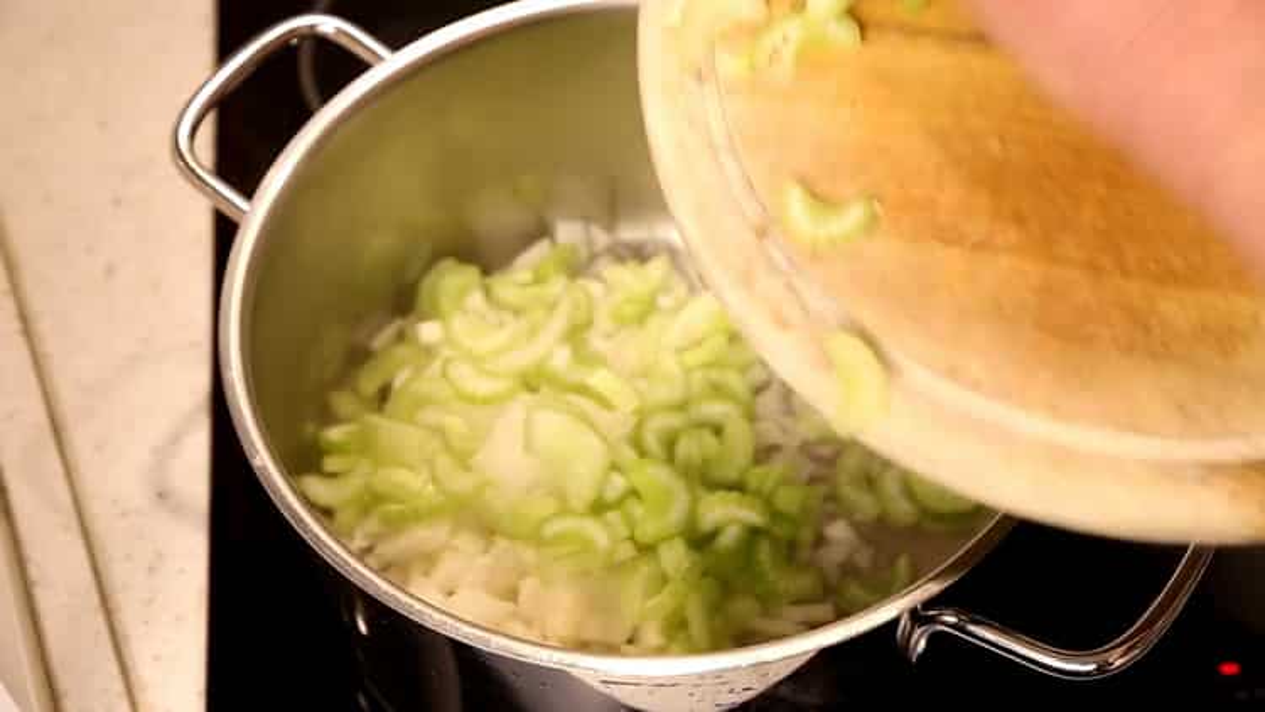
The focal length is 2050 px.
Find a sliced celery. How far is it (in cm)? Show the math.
Position in the image: (569, 454)
Endpoints: (538, 407), (596, 500)
Apparent span = √((596 - 538)² + (500 - 407)²) = 110 px
Actual span ≈ 3.5 cm
Depth = focal length × actual span / apparent span = 2050 × 3.5 / 110 = 65.2 cm
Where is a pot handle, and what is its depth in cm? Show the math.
Position in the image: (1051, 655)
Endpoints: (903, 648), (1179, 611)
Apparent span = √((1179 - 903)² + (648 - 611)²) = 278 px
Actual span ≈ 7.4 cm
Depth = focal length × actual span / apparent span = 2050 × 7.4 / 278 = 54.6 cm
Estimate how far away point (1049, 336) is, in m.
0.49
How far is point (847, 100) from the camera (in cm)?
51.4
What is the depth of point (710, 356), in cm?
69.0
